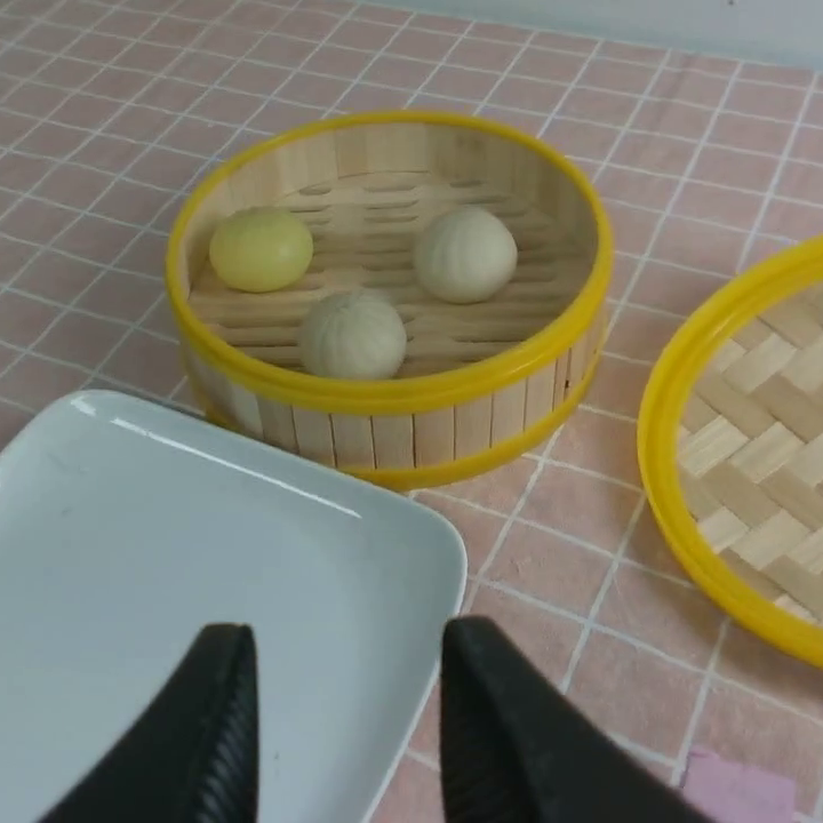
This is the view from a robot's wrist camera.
Can you confirm whether the yellow bun is narrower than 4 centimetres? Reply YES or NO. Answer: NO
Compared with the pink cloth located at (725, 781), is the yellow bun farther from the camera or closer to it? Answer: farther
On the screen, to get to the pink cloth located at (725, 781), which vertical direction does the yellow bun need to take? Answer: down
I'm trying to figure out the layout here. Is the pink cloth located at (725, 781) on the left or the right of the yellow bun in the photo? Answer: right
As the image shows it, is the pink cloth located at (725, 781) left or right of the plate located at (141, 527)? Answer: right
As the frame is displayed, does the pink cloth located at (725, 781) sit down or up from the plate located at (141, 527)? Answer: down
